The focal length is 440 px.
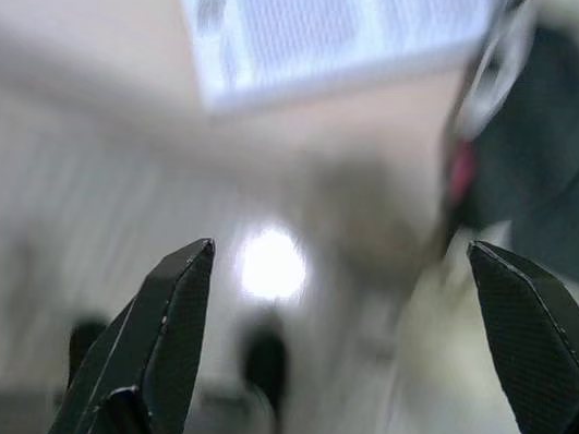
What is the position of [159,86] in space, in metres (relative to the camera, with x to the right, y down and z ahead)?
(-0.081, -0.082, 0.275)

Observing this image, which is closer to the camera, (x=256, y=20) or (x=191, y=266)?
(x=191, y=266)

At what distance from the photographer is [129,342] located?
0.074 m

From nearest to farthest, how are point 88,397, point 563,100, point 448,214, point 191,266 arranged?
point 88,397 < point 191,266 < point 563,100 < point 448,214

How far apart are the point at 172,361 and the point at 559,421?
0.066 m

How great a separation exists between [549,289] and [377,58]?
0.647 ft

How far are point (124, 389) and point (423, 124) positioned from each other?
0.697ft

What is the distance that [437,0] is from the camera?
0.772ft

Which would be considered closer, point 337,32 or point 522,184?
point 522,184

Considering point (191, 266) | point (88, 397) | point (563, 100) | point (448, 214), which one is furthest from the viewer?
point (448, 214)

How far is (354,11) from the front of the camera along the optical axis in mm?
248

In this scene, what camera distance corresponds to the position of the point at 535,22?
0.538ft

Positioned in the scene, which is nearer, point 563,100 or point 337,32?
point 563,100

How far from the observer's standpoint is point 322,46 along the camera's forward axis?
0.254 m

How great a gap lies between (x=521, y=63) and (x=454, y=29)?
76 millimetres

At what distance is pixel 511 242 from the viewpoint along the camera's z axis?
0.558ft

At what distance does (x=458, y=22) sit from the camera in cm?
22.9

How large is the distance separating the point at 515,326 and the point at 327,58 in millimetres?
204

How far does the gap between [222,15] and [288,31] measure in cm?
3.9

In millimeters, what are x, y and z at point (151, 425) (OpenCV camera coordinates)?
(-22, 33, 72)

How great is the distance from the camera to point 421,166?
0.786 ft

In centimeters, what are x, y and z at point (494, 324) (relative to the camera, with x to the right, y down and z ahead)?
(4.6, 2.4, 9.9)

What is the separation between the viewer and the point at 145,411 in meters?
0.070
